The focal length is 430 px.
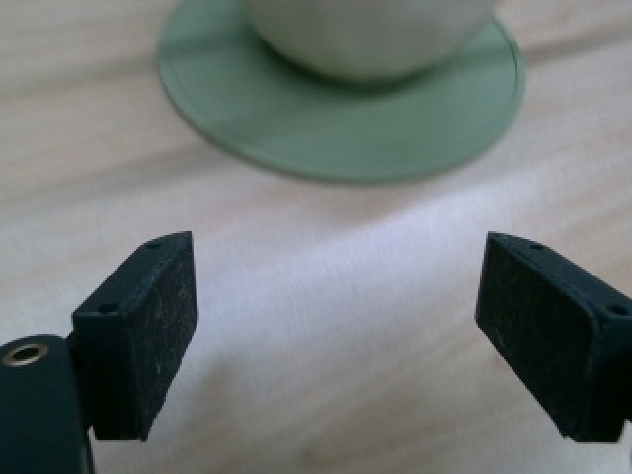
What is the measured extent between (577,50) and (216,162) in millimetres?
180

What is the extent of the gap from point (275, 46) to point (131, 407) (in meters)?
0.14

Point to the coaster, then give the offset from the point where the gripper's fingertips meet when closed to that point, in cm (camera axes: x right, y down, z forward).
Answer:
(320,127), offset (-0.2, -4.9, 4.7)

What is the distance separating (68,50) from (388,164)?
0.15 m

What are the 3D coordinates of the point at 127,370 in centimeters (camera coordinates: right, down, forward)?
(-2.9, 2.0, 6.4)

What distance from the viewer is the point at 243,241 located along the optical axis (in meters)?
0.14

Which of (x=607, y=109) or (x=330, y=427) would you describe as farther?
(x=607, y=109)

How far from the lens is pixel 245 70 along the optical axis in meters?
0.17

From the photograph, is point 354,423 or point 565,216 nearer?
point 354,423

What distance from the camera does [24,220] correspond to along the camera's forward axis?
0.438 feet

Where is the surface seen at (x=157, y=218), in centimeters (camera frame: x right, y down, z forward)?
(-5.2, -0.6, 13.8)

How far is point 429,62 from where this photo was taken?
0.16 metres

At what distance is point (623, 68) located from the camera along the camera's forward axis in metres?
0.20

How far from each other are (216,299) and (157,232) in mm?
31

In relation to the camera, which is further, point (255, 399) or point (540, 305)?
point (255, 399)

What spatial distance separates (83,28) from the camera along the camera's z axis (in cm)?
19.0

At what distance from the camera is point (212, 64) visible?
176mm

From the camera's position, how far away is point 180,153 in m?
0.15
